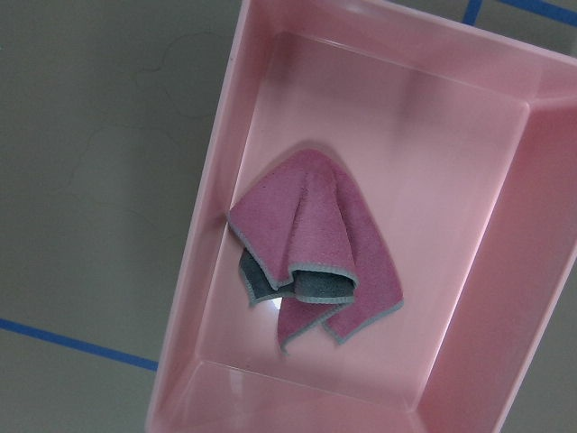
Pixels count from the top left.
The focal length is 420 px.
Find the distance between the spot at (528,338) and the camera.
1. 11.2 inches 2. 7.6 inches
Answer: 1
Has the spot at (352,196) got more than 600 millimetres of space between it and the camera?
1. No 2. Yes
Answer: 1
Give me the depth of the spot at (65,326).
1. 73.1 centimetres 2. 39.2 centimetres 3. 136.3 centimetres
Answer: 2
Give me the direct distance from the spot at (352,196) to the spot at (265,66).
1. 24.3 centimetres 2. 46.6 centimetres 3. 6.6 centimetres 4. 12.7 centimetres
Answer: 4
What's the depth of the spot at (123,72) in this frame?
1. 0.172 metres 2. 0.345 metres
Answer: 2
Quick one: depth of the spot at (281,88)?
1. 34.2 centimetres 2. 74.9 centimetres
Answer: 1
